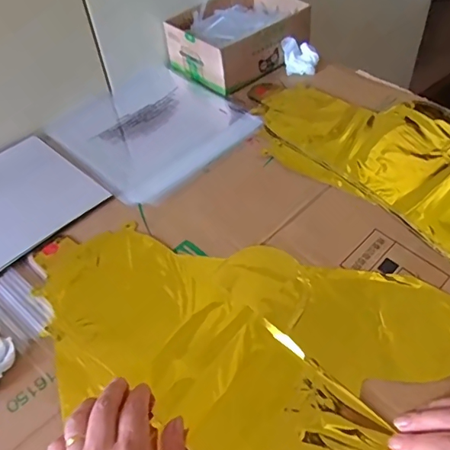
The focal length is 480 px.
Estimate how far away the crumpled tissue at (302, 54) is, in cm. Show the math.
Edges: (290, 36), (290, 75)
Actual size ≈ 5.6 cm
Size in pixels = 75 - 36 = 39 px
Depth = focal length * actual size / size in pixels = 480 * 5.6 / 39 = 68.9 cm
